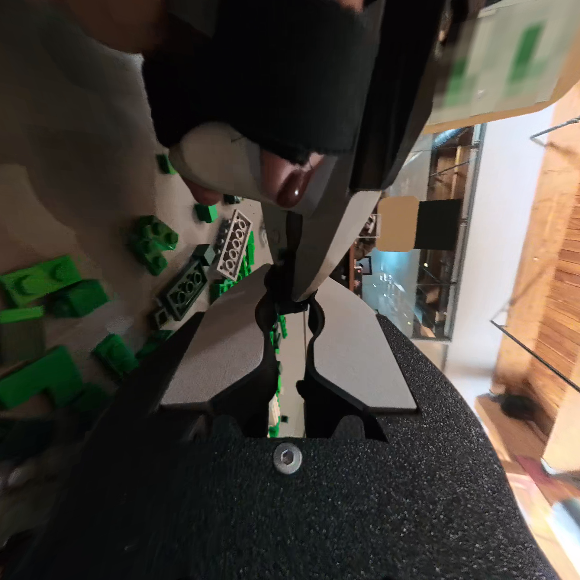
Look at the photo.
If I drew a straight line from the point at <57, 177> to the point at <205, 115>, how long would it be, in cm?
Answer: Roughly 5 centimeters
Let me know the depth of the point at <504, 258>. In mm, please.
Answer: Roughly 3318 millimeters
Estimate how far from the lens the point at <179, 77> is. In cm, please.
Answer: Roughly 7 centimeters
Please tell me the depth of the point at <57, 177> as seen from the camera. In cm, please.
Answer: Roughly 7 centimeters
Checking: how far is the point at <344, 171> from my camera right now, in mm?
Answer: Roughly 74 millimeters
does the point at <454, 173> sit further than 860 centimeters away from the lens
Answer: No
